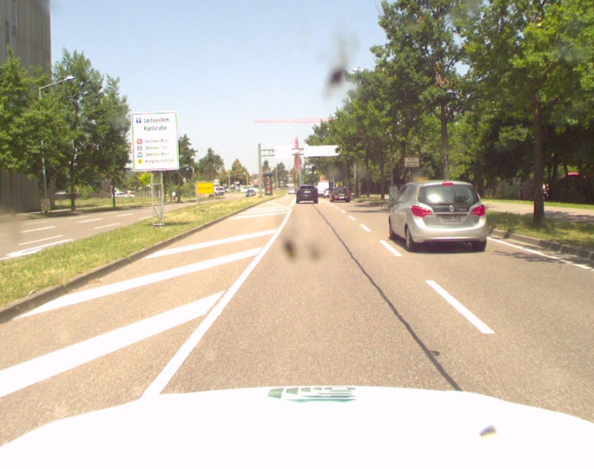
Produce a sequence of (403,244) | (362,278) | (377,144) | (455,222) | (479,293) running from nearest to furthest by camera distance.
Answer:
(479,293), (362,278), (455,222), (403,244), (377,144)

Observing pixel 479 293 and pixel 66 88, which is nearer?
pixel 479 293

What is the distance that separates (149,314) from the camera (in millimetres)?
6597

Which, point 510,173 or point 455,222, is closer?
point 455,222

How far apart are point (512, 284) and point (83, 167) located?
45.7 metres

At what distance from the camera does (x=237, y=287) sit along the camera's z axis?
8.17 m

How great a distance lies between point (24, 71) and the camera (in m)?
36.0

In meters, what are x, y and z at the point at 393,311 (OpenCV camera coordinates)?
(1.15, 0.87, 6.53)

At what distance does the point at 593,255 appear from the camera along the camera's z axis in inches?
408

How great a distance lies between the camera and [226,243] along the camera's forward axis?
14.3m

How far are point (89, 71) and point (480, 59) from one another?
36.4 meters

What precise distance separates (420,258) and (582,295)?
400 centimetres

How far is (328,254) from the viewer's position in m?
11.8

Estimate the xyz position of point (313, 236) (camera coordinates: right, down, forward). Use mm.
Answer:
(485, 5, 15899)

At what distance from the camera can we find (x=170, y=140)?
18.8 m

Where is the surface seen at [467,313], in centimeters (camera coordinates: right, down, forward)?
(195, 87, 628)

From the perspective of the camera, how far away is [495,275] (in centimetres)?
858

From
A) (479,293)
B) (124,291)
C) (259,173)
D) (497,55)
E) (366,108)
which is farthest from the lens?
(259,173)

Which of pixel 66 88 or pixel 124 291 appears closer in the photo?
pixel 124 291

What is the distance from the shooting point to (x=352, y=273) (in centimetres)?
914

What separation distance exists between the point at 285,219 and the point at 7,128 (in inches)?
872

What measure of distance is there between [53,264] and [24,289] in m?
2.47

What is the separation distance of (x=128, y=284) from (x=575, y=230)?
39.1ft
